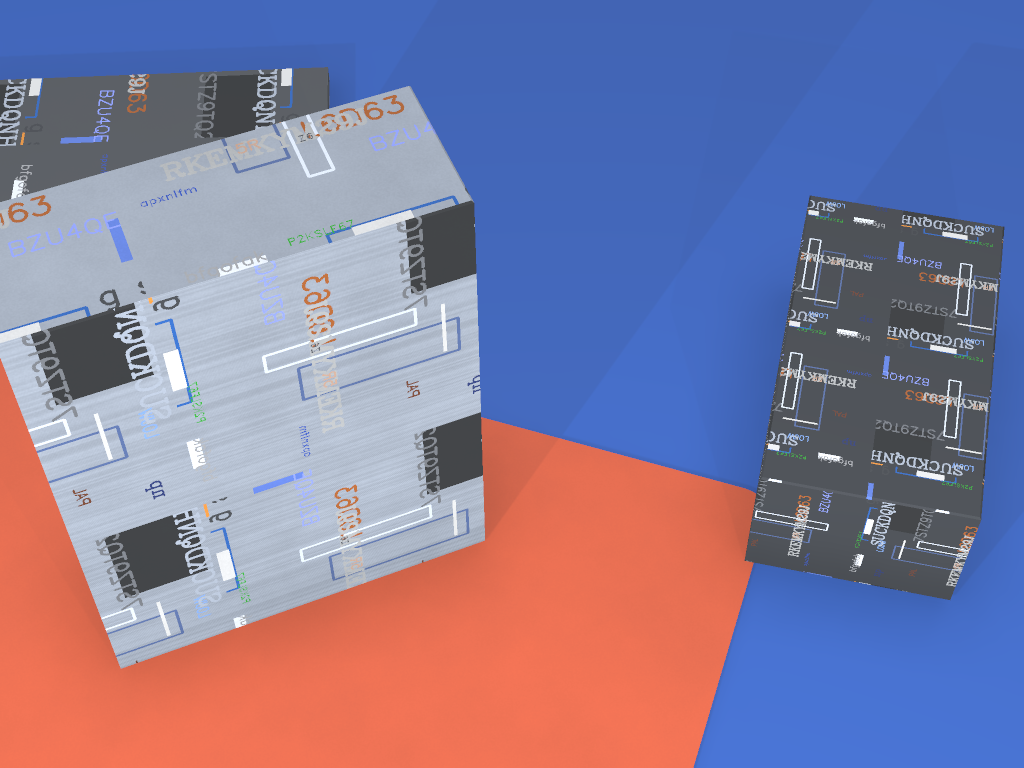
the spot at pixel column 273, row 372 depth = 624 mm.
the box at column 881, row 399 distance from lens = 737 mm.
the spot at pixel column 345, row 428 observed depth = 667 mm.
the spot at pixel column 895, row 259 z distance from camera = 785 mm.
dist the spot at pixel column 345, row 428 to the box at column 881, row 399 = 233 mm.
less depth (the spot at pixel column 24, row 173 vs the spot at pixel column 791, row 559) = The spot at pixel column 791, row 559.
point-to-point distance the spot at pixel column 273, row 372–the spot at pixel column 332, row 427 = 47 mm.
